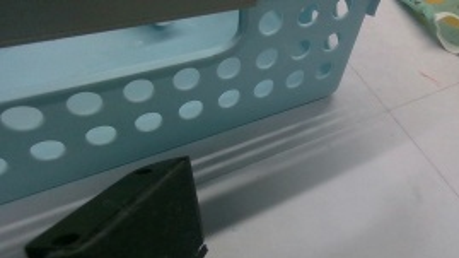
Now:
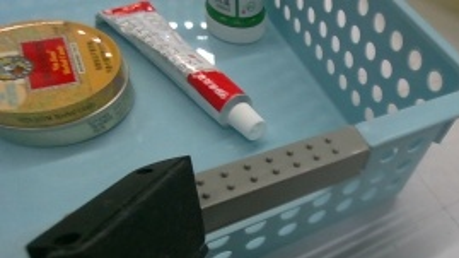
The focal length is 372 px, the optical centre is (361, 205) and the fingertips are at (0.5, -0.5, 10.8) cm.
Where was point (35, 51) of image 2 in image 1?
out of view
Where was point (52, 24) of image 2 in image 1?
out of view
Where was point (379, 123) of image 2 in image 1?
out of view
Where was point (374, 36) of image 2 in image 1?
out of view
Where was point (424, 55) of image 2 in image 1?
out of view
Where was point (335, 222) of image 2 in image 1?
[258, 119]
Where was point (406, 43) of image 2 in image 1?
out of view
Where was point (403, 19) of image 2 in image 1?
out of view
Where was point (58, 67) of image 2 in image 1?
out of view
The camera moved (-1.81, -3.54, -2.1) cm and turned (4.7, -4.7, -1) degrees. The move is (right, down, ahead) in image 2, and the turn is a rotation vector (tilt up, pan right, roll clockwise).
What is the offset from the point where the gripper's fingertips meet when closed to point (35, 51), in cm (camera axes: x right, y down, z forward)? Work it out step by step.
Match in image 1: out of view, so can't triangulate
Depth by eye ~ 18.7 cm
Right of the camera ~ -16.6 cm
Down from the camera ~ -7.8 cm
Offset = (right, down, depth) - fingertips = (-16.6, -7.8, 18.7) - (0.5, -0.5, 10.8) = (-17.1, -7.3, 7.9) cm
Is that point where the fingertips would close? no
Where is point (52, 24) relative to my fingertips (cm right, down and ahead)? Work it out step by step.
Match in image 1: out of view, so can't triangulate
Depth by eye ~ 19.8 cm
Right of the camera ~ -16.7 cm
Down from the camera ~ -9.7 cm
Offset = (right, down, depth) - fingertips = (-16.7, -9.7, 19.8) - (0.5, -0.5, 10.8) = (-17.2, -9.2, 9.0) cm
Is that point where the fingertips would close? no
